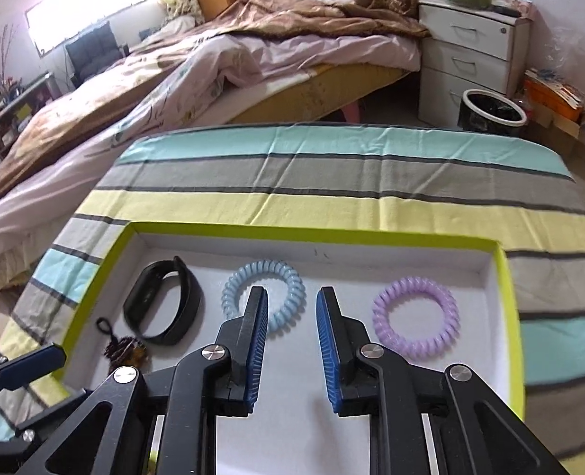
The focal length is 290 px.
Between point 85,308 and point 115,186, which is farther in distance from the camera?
point 115,186

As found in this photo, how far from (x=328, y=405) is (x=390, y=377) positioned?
90mm

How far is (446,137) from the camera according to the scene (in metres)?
0.261

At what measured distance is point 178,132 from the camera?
360 millimetres

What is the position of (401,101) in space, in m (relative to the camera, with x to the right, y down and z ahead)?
(0.521, -0.644, 1.208)

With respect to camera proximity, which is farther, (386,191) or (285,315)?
(386,191)

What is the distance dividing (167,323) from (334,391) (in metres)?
0.151

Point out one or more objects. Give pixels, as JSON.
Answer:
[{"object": "purple coil tie", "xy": [414, 317]}, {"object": "black band", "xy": [163, 308]}, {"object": "blue coil tie", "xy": [294, 292]}]

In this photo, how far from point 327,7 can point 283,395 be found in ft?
4.428

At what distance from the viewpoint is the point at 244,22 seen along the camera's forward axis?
1.402 meters

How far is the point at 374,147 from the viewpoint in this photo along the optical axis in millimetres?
271

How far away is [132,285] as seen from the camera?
21.4 centimetres

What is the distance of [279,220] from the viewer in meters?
0.234

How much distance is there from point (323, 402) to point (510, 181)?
0.244 metres

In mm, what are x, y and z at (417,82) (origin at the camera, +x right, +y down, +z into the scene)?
(558, -682, 1078)

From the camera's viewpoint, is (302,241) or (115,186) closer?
(302,241)

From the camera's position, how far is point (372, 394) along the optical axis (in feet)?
0.222

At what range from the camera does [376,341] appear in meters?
0.157
